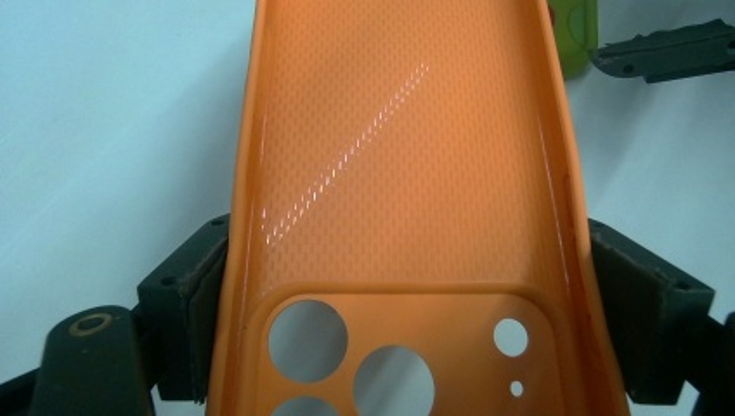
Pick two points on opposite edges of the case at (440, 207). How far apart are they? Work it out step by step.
True size ≈ 7.8 cm
Edge pixels: (233, 207), (585, 207)
Size in the image = 585 - 233 = 352 px
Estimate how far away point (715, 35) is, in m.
0.117
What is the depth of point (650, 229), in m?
0.163
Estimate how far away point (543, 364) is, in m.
0.079
